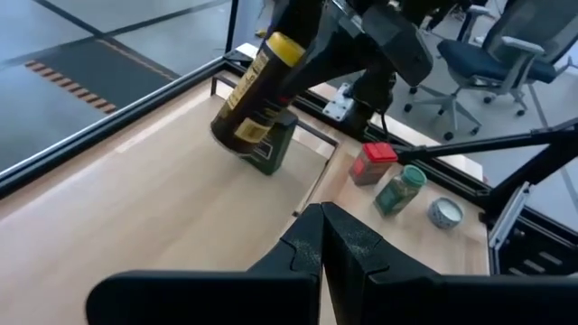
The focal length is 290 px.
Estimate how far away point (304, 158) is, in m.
0.402
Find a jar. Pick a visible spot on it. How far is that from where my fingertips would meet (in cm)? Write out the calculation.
Where the fingertips would meet: pixel (318, 216), depth ≈ 11.0 cm
Jar: pixel (400, 190), depth ≈ 52.1 cm
Ahead = object depth − fingertip depth = 52.1 − 11.0 = 41.1 cm
Right of the fingertips ≈ 18.5 cm
Down from the fingertips ≈ 2.7 cm
Straight-line distance = √(ahead² + right² + down²) = √(41.1² + 18.5² + 2.7²) = 45.2 cm
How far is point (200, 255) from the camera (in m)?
0.272
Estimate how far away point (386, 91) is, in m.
0.597
